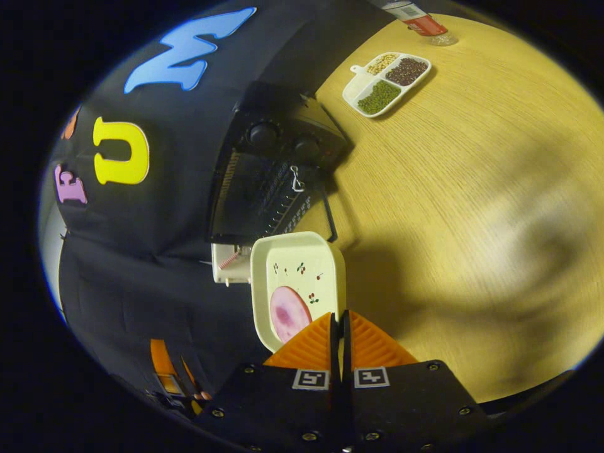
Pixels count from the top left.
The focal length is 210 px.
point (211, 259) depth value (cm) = 101
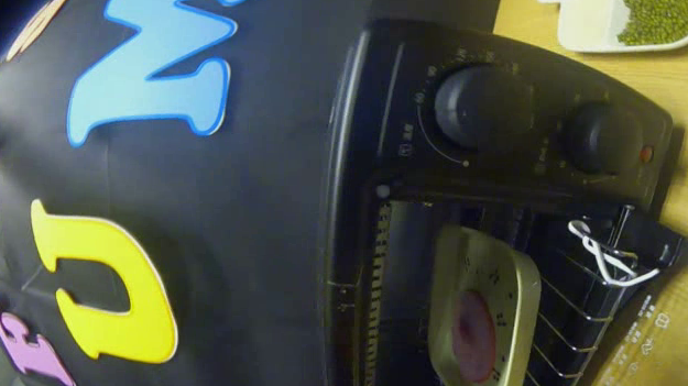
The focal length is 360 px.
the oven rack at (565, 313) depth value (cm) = 15
